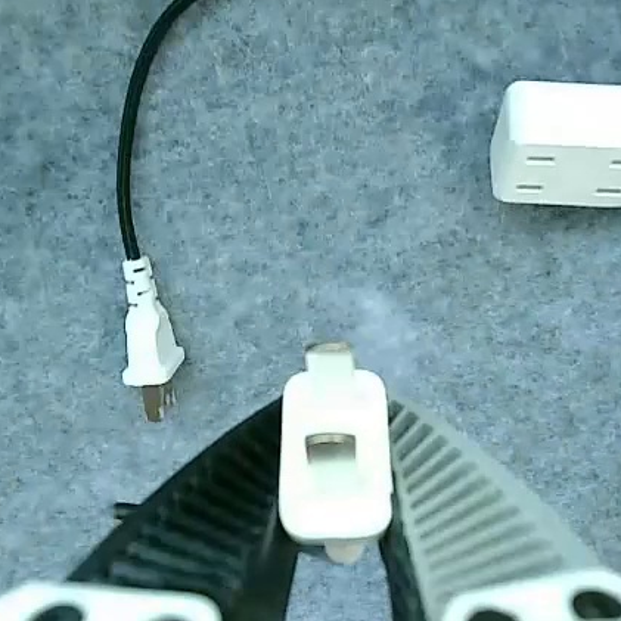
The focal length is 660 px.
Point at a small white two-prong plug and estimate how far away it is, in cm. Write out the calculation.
Location: (155, 356)
Opposite edges: (153, 275), (153, 419)
Size in pixels = 419 - 275 = 144 px
Real size ≈ 4.6 cm
Distance = focal length × real size / size in pixels = 660 × 4.6 / 144 = 21.1 cm
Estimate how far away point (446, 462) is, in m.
0.10
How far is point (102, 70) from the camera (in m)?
0.18
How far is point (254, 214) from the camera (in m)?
0.20
